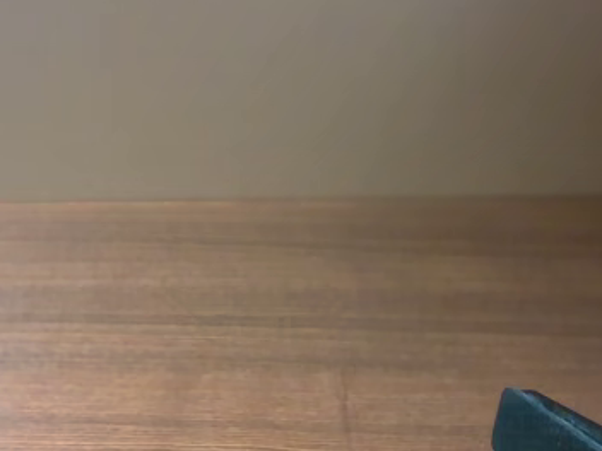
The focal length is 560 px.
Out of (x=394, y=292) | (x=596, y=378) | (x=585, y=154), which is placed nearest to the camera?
(x=596, y=378)

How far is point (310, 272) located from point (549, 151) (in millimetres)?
310

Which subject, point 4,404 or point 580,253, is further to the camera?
point 580,253

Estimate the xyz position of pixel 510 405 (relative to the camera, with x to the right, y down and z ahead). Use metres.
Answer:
(0.034, 0.030, 0.097)

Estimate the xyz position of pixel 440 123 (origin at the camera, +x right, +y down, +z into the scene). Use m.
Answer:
(0.143, -0.106, 0.591)

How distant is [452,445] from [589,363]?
0.133 m

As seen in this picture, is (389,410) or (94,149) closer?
(389,410)

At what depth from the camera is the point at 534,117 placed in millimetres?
594

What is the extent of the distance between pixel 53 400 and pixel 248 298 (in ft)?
0.545

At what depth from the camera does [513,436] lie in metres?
0.095

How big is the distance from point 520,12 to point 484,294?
27.3 centimetres

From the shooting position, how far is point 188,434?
0.323 meters

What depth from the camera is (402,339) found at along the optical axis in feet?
1.347

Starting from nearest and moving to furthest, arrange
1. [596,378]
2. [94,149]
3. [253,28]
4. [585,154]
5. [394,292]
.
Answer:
[596,378] → [394,292] → [253,28] → [94,149] → [585,154]

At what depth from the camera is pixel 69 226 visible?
54.7cm

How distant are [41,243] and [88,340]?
17.0 cm

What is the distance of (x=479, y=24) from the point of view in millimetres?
542

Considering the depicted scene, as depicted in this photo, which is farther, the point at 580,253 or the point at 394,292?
the point at 580,253

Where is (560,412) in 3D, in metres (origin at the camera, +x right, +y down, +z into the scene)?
(0.037, 0.027, 0.085)

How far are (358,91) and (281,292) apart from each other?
0.232 m

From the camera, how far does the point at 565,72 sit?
57.3 cm

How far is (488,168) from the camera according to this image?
62.1 centimetres

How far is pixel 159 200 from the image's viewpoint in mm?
607
